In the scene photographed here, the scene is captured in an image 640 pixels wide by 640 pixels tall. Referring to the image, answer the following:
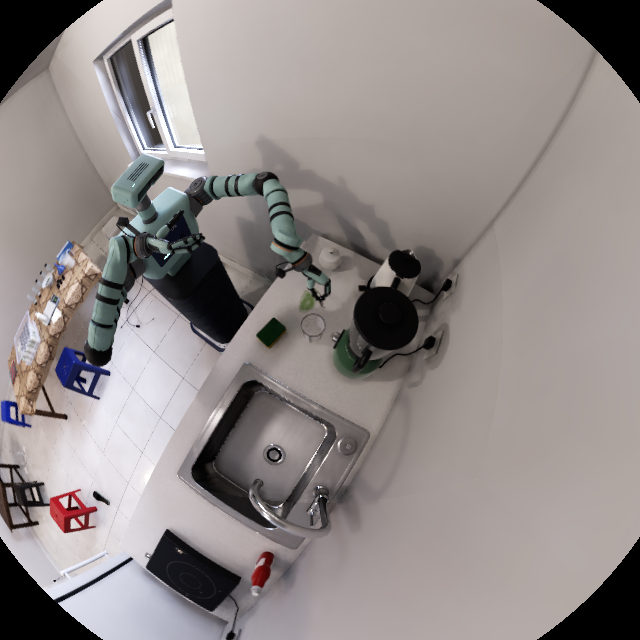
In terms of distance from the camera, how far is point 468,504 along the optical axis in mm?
190

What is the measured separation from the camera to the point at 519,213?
39.0 centimetres

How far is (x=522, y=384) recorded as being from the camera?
8.97 inches

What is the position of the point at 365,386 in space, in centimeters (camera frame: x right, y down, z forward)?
(15.8, 23.1, 77.8)

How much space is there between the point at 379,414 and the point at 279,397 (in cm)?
39.1

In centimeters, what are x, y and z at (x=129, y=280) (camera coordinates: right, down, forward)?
(-65.9, -13.7, 61.0)

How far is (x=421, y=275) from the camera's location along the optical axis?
37.64 inches

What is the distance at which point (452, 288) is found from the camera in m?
0.717

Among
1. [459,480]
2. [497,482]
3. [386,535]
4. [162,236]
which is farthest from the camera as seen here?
[162,236]

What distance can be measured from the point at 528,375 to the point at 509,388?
0.128 ft

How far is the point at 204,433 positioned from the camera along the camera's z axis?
2.221ft

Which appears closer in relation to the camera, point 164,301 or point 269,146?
point 269,146

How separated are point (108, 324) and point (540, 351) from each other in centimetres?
85.6

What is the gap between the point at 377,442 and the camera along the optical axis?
2.207 ft

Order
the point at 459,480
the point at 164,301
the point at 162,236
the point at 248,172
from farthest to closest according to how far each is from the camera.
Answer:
the point at 164,301 > the point at 248,172 > the point at 162,236 > the point at 459,480

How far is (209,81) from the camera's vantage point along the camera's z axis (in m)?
0.499

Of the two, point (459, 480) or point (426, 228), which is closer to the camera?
point (459, 480)

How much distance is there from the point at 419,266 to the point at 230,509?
3.488 feet

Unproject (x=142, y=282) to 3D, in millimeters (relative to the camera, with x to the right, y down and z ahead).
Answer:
(-1840, -389, 1906)

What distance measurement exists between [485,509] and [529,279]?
0.377 m

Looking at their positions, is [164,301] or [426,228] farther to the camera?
[164,301]

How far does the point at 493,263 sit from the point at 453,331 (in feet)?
0.718

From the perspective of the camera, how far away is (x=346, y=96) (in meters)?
0.454
